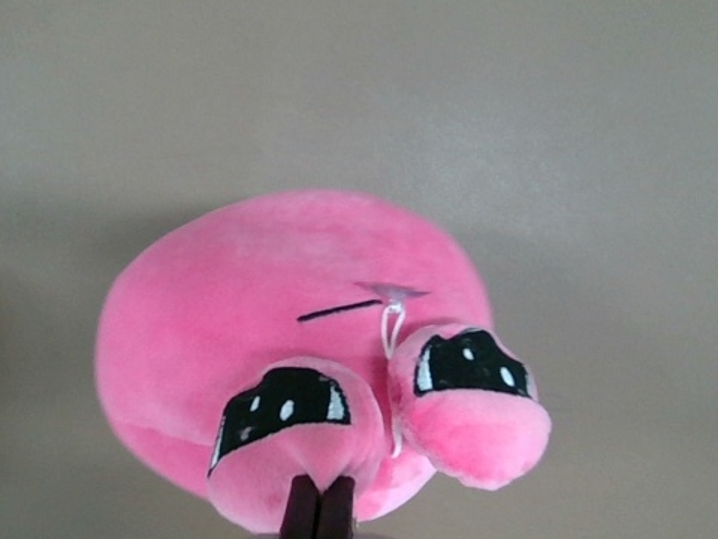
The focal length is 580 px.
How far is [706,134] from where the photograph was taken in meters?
0.41

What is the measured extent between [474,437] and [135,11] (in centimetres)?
36.5

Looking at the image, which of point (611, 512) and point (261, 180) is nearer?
point (261, 180)

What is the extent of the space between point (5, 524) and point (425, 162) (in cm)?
41.9

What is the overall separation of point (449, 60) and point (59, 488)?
1.395 ft

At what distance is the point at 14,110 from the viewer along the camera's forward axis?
1.309 ft

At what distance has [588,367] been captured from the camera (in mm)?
426

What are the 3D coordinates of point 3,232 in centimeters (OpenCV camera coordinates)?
(-25.1, -2.6, 40.9)

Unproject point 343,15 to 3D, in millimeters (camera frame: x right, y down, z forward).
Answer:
(-11, -170, 395)

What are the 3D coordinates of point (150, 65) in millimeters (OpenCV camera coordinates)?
(-141, -138, 397)

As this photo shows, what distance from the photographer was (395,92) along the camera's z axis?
15.79 inches

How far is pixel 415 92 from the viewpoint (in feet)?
1.32

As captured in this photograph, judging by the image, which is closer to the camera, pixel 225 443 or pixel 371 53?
pixel 225 443

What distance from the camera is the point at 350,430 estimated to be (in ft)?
0.53

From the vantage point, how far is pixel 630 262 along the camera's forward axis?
16.41 inches

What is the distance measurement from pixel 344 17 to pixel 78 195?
22.1 cm

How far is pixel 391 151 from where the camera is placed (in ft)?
1.33

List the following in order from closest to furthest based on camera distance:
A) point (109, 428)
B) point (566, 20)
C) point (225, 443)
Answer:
point (225, 443) < point (566, 20) < point (109, 428)

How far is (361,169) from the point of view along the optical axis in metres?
0.41

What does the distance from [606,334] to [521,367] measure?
0.885ft

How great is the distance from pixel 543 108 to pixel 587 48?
0.159 feet

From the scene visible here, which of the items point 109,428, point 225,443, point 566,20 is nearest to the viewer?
point 225,443

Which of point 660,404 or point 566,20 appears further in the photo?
point 660,404
